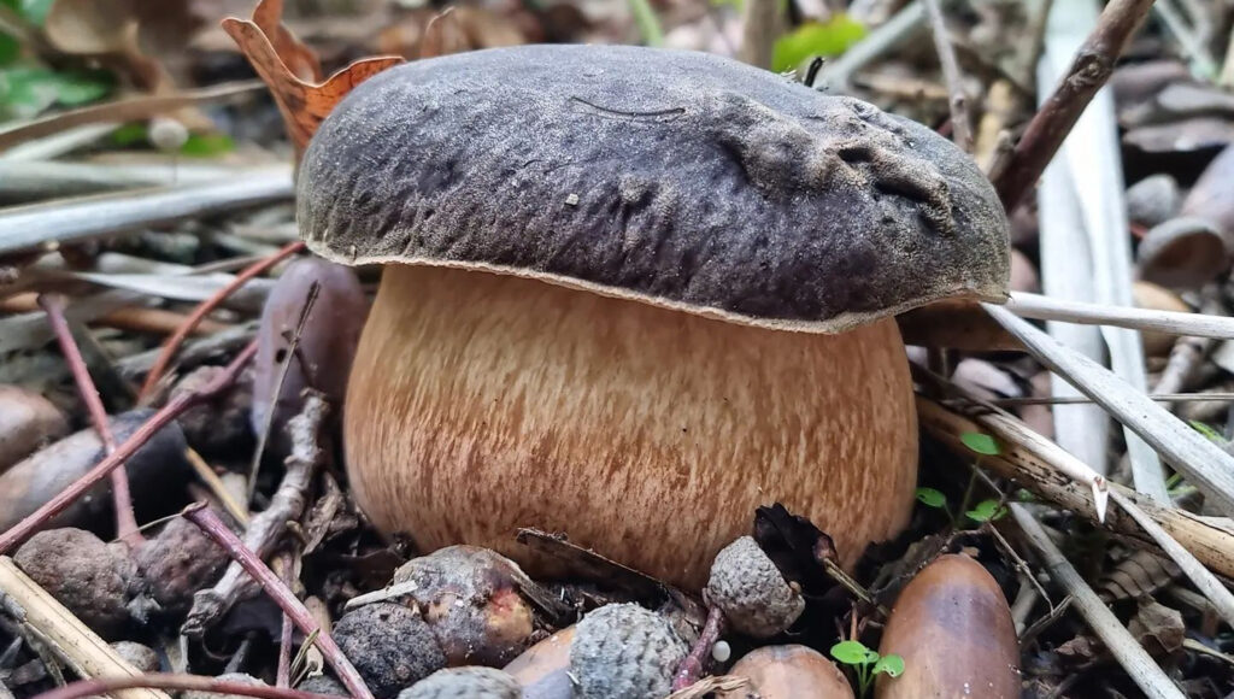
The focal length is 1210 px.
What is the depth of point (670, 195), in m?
0.141
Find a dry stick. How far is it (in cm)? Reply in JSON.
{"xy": [95, 415], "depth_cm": 18.3}
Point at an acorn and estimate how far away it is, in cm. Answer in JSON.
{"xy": [470, 603], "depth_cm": 15.2}
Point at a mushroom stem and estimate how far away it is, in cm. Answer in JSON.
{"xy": [616, 422], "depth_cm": 15.9}
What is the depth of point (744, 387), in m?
0.159
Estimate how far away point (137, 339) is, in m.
0.237
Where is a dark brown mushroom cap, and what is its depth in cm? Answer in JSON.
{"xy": [654, 184], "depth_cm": 14.2}
